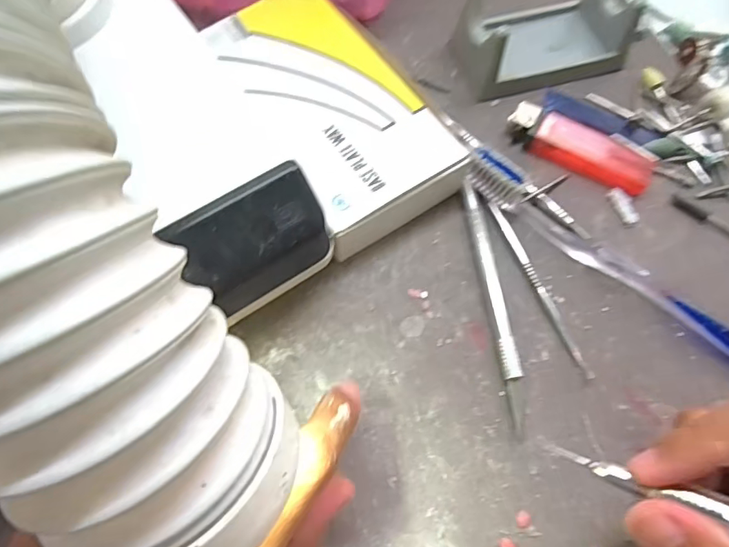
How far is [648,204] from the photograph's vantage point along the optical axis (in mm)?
269

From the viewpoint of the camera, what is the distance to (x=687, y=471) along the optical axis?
0.157m

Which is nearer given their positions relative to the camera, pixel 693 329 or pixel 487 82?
pixel 693 329

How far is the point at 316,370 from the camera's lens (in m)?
0.232

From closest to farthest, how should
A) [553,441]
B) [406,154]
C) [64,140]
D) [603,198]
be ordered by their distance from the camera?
[64,140] < [553,441] < [406,154] < [603,198]

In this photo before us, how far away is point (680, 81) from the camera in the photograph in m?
0.294

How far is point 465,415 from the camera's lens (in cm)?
22.5

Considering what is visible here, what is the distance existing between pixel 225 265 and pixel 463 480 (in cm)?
13.4

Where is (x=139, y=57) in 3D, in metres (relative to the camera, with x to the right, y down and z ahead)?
(-0.102, -0.098, 0.225)

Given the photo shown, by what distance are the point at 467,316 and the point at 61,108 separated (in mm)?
191

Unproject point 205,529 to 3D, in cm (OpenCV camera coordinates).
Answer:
(-3.3, 5.3, 10.5)

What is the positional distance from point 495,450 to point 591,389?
0.176ft

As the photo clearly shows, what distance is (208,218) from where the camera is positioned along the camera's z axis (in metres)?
0.187

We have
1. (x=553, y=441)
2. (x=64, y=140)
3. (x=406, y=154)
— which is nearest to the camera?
(x=64, y=140)

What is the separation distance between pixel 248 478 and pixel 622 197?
242mm

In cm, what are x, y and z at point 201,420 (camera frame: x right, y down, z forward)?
(-3.4, 3.1, 10.4)

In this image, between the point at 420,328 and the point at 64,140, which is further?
the point at 420,328

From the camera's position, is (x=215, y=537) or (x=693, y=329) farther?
(x=693, y=329)

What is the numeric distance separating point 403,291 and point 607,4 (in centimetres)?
21.7

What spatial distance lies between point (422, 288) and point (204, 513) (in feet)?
0.535

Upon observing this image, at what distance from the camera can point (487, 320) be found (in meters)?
0.240

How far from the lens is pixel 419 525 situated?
0.680 ft

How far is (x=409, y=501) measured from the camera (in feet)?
0.692
